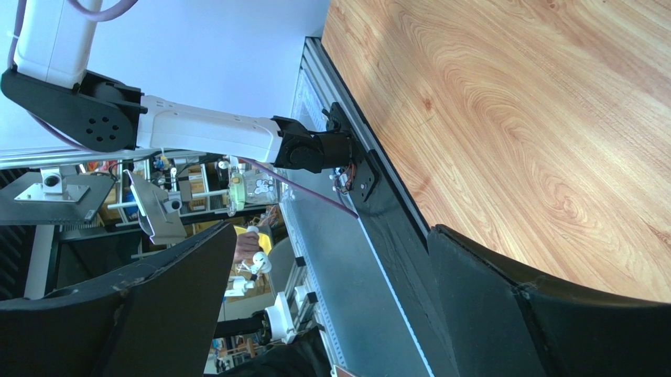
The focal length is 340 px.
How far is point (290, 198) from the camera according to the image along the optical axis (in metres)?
1.035

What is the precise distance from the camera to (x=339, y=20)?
608mm

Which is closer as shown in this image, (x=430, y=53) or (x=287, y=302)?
(x=430, y=53)

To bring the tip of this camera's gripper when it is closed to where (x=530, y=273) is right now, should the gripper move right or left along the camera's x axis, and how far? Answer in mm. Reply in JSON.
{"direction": "right", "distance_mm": 52}

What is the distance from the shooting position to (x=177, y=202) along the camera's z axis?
1038 millimetres

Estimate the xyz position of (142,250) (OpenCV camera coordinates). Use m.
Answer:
(-2.902, 0.962, 5.161)

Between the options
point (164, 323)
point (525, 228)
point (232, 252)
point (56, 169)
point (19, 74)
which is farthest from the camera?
point (56, 169)

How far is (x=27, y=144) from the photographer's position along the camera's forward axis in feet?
2.477

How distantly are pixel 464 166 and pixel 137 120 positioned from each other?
39.6cm

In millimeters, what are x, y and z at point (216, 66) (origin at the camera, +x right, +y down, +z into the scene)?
(-258, -272, 757)

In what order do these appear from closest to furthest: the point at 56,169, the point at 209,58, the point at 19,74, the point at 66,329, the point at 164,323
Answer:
the point at 66,329 → the point at 164,323 → the point at 19,74 → the point at 209,58 → the point at 56,169

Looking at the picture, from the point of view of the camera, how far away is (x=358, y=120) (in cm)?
58.6

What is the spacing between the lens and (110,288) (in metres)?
0.074

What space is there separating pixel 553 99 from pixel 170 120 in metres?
0.428

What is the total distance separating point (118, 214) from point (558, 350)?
564.8cm

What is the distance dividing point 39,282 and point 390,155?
5.054m

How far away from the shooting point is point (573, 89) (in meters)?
0.261

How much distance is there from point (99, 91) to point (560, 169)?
0.508 meters

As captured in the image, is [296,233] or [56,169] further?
[296,233]

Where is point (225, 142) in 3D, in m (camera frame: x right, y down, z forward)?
(-0.153, -0.065, 0.491)

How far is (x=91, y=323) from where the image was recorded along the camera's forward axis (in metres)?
0.062

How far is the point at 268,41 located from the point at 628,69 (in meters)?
0.681

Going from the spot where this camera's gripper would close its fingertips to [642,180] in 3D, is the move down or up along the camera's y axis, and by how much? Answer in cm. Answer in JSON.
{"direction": "up", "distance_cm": 2.2}

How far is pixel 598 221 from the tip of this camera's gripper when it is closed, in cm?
23.3

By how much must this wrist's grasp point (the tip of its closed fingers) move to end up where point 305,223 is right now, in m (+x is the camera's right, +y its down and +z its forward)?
(-0.070, 0.081, 0.782)

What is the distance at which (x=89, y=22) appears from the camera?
0.351m

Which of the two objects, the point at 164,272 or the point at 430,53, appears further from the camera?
the point at 430,53
